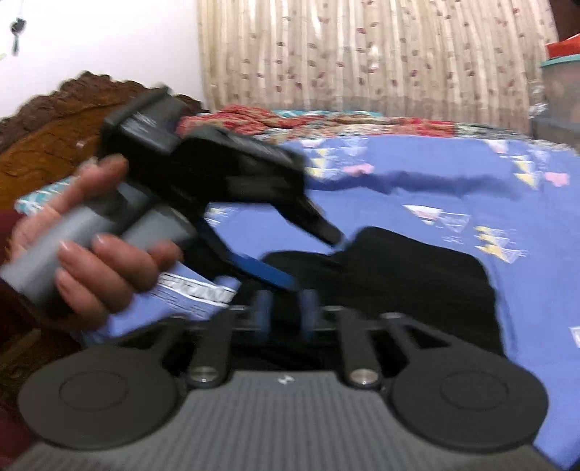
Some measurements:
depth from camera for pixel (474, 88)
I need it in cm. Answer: 95
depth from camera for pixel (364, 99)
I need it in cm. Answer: 124
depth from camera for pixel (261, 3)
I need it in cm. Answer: 117
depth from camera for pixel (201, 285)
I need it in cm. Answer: 38
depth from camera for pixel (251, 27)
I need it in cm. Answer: 128
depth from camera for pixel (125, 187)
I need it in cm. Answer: 14
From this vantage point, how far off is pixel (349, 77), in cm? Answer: 121
